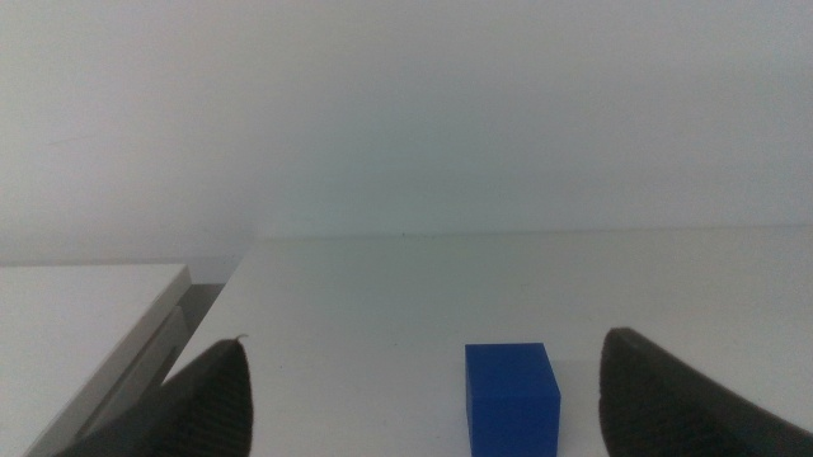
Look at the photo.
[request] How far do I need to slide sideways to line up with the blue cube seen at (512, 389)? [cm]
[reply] Right 6 cm.
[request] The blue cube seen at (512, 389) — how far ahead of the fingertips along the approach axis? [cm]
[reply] 17 cm.
